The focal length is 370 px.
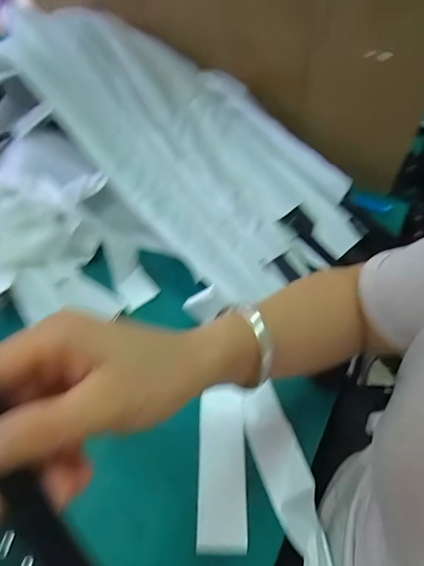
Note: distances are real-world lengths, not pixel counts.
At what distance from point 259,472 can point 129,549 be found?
136mm

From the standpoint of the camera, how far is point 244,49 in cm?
54.5

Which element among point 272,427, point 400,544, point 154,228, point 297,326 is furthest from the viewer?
point 154,228

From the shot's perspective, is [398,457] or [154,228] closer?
[398,457]

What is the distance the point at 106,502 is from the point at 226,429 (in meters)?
0.132

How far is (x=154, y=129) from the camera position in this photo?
0.530 m

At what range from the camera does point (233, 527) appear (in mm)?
347

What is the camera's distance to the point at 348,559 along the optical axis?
1.159 feet

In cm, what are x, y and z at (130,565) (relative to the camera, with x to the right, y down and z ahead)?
(-7.1, 24.5, 32.8)

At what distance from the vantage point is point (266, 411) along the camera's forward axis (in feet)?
1.316

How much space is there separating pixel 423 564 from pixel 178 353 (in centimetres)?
18.8

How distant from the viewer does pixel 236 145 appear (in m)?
0.519

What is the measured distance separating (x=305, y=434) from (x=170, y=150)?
1.325 ft

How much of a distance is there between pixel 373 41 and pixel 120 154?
34.5 cm

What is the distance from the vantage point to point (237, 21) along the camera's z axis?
1.625 ft

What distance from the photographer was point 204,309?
1.503 feet

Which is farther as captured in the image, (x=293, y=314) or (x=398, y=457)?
(x=293, y=314)

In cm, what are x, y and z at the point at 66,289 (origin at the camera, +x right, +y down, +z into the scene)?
(-19.4, 0.8, 49.6)

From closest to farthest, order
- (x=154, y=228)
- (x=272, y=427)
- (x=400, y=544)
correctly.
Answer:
(x=400, y=544) < (x=272, y=427) < (x=154, y=228)

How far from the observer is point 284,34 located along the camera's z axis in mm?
444

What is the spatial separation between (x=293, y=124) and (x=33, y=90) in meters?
0.425

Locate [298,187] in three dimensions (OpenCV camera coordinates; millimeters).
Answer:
(119, -131, 510)
